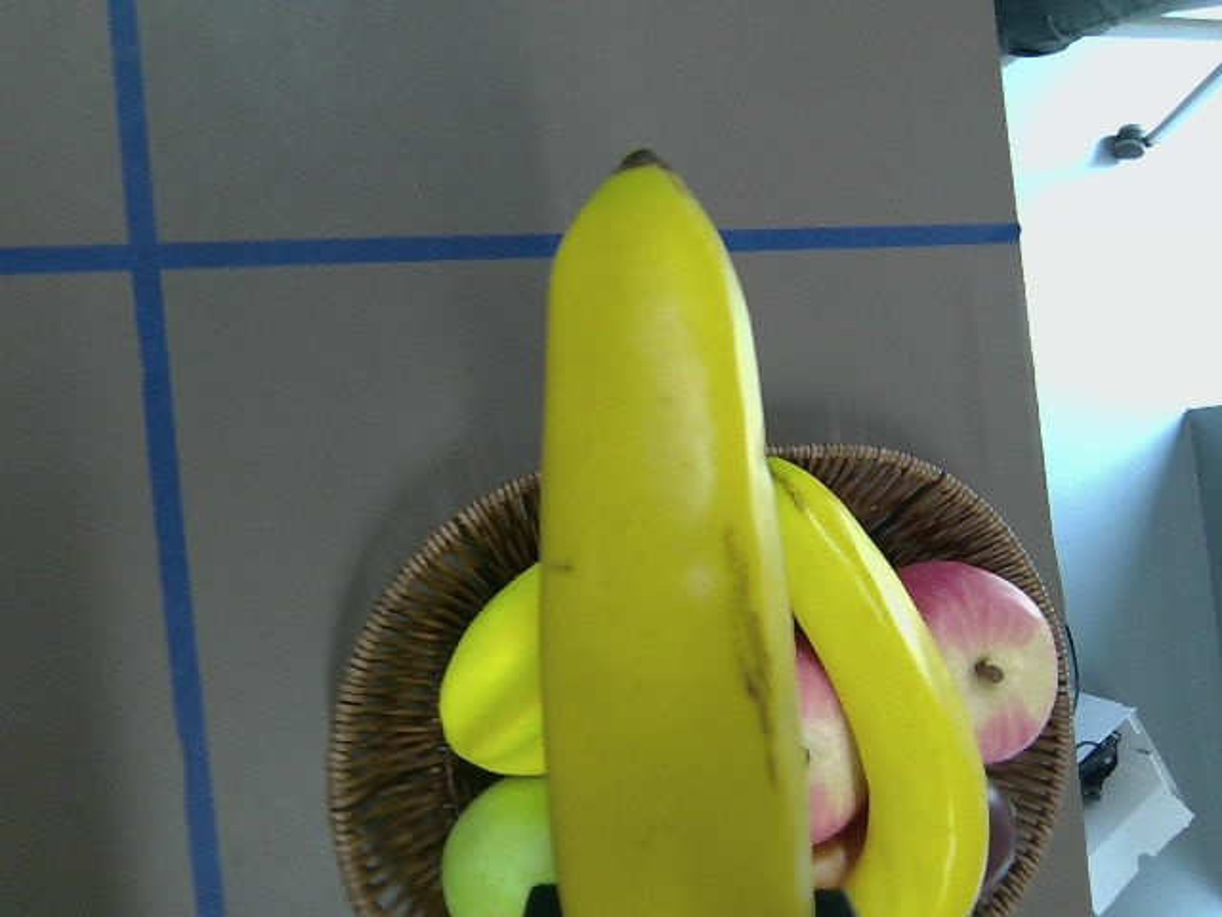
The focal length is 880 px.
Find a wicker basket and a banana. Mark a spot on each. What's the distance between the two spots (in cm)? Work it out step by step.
Wicker basket: pixel (401, 788), depth ~ 34.0 cm
Banana: pixel (676, 784), depth ~ 12.2 cm
Offset across the image ~ 12.3 cm
Depth offset = 34.0 - 12.2 = 21.8 cm
Total distance = sqrt(offset across the image**2 + depth offset**2) = sqrt(12.3**2 + 21.8**2) = 25.0 cm
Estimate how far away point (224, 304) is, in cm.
34.8
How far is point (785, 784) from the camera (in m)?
0.126
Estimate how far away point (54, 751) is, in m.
0.326
